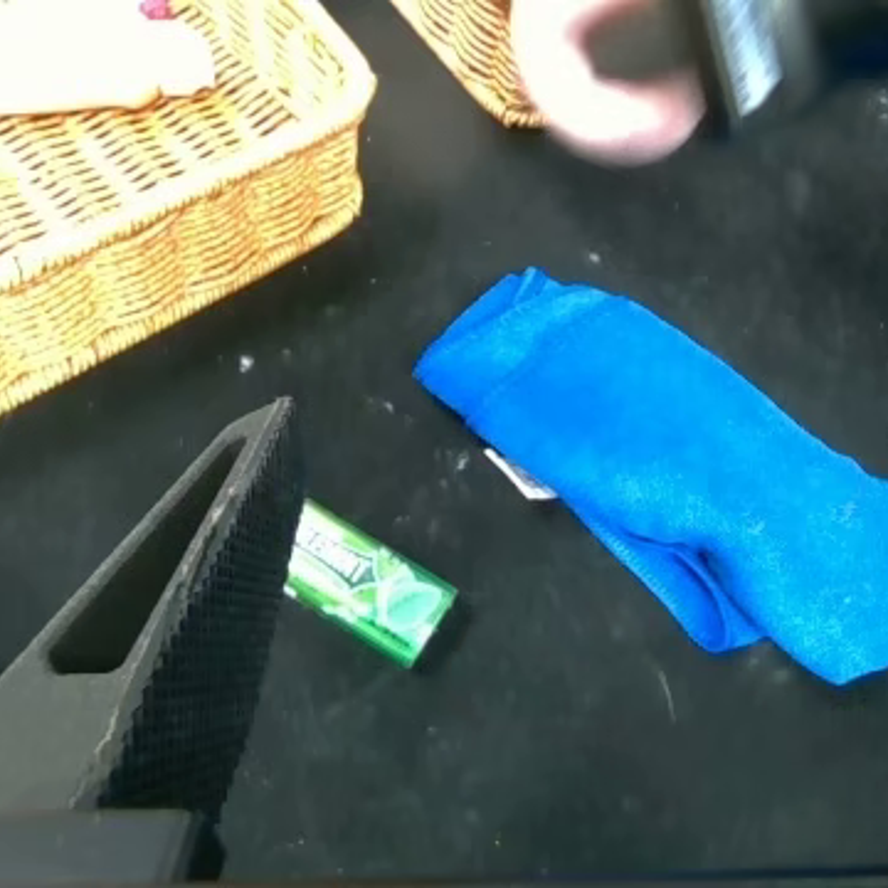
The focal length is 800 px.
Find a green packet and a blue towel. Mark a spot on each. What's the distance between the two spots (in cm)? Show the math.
Green packet: pixel (356, 580), depth ~ 26.7 cm
Blue towel: pixel (773, 541), depth ~ 26.6 cm
Offset in the image plane ~ 14.0 cm
Depth offset = 26.7 - 26.6 = 0.1 cm
Straight-line distance = sqrt(offset in the image plane**2 + depth offset**2) = sqrt(14.0**2 + 0.1**2) = 14.0 cm
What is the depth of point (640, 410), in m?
0.29
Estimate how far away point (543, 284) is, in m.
0.32
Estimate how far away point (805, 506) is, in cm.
27.2
